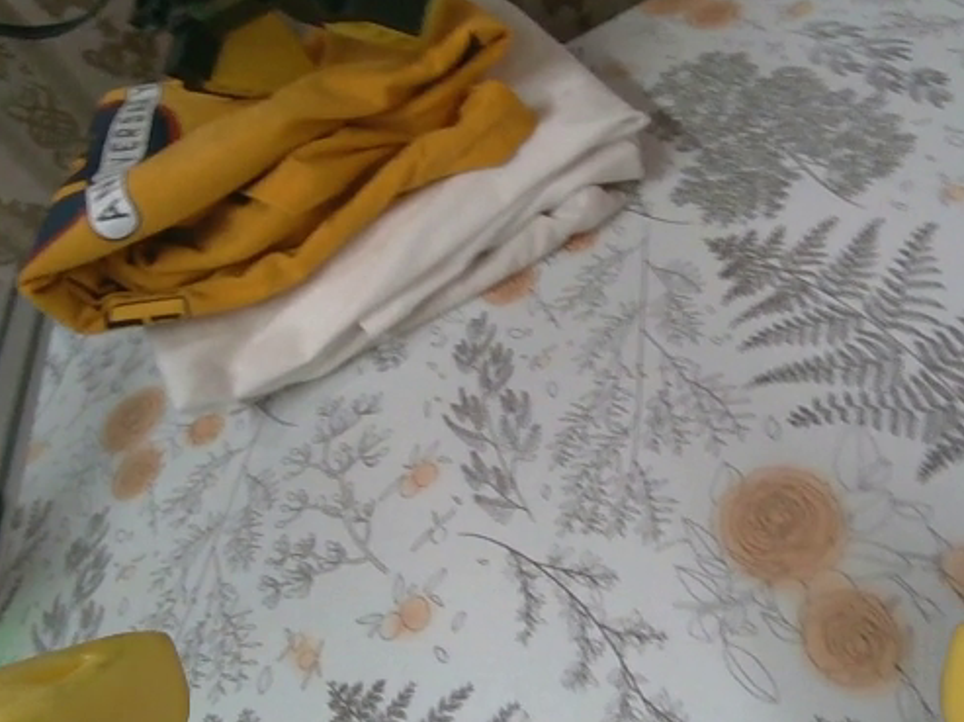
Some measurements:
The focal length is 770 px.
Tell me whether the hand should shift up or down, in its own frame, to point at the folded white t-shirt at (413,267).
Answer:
It's down in the gripper's frame.
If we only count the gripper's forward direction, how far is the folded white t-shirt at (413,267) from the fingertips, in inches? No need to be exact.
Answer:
10 inches from the fingertips.
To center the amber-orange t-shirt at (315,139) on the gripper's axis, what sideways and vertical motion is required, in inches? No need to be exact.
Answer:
Shift 4 inches left and 1 inch up.
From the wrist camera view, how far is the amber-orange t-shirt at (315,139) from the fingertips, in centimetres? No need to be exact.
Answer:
29 centimetres in a straight line.
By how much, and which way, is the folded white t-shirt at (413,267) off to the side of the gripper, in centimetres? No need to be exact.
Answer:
Close to 6 centimetres left.
